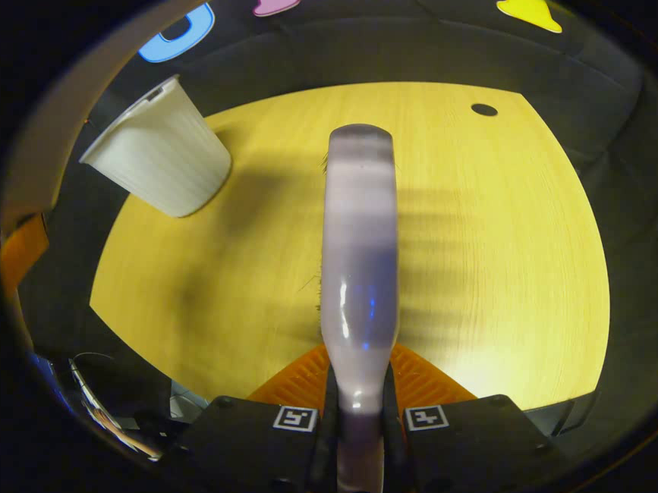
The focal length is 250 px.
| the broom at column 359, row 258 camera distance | 9.6 centimetres |
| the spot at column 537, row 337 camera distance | 14.9 centimetres |
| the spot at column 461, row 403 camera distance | 5.9 centimetres |
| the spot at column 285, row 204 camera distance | 29.3 centimetres |
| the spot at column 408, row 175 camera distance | 25.9 centimetres |
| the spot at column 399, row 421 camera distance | 6.1 centimetres |
